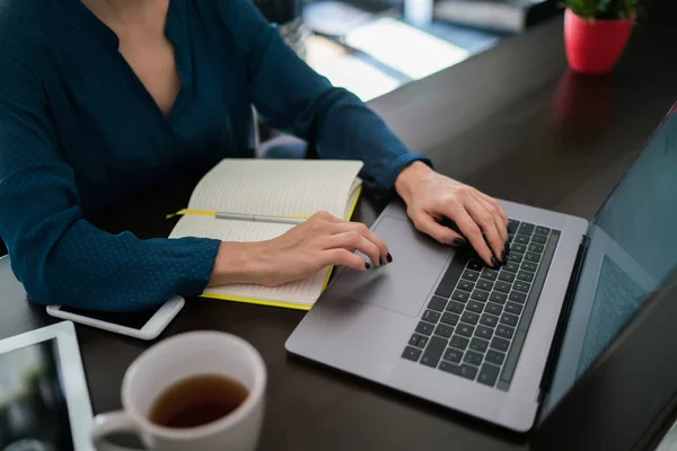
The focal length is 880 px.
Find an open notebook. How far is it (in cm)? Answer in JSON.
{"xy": [271, 202], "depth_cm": 109.0}
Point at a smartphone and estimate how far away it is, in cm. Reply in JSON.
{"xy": [124, 319], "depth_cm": 94.2}
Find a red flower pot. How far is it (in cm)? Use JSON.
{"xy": [595, 43], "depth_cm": 140.7}
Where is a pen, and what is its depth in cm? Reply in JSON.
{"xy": [261, 218], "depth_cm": 106.9}
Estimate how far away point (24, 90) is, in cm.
103.0
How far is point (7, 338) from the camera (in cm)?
92.8
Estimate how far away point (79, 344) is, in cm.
92.4
